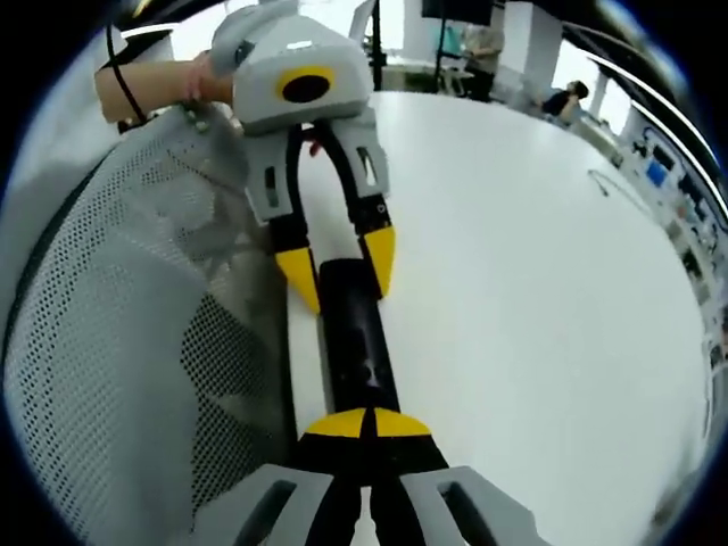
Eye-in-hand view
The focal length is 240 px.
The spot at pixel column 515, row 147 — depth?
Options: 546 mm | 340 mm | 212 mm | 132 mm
340 mm
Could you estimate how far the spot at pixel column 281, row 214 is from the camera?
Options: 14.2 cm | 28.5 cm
14.2 cm
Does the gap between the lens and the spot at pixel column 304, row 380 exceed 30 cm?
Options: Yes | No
No
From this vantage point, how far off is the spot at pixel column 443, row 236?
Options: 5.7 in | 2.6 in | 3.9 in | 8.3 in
8.3 in
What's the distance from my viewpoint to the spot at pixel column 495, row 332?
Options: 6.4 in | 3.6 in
6.4 in
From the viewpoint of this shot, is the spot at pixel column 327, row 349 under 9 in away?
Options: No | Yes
Yes
